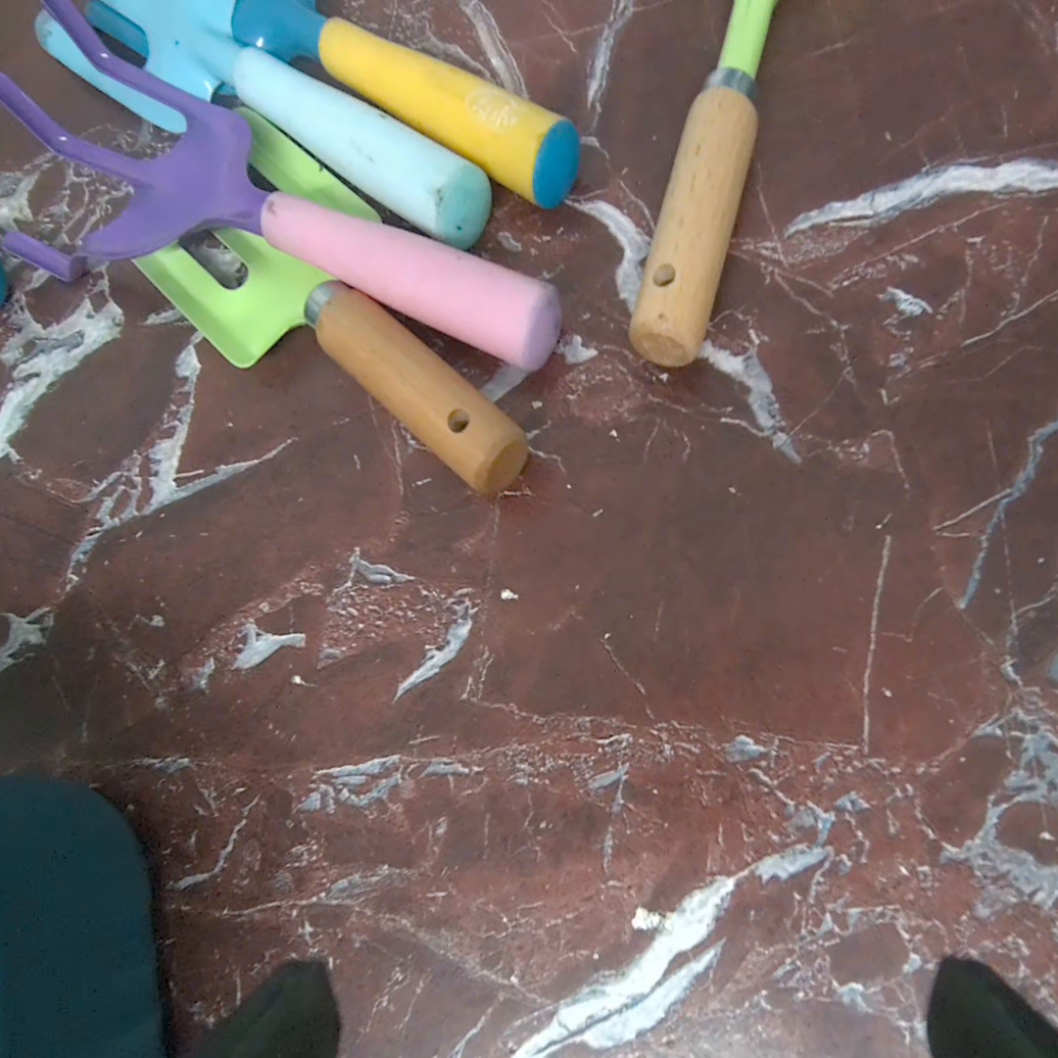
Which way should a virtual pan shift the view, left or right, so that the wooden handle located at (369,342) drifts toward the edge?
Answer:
right
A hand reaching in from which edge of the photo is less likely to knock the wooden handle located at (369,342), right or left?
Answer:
right
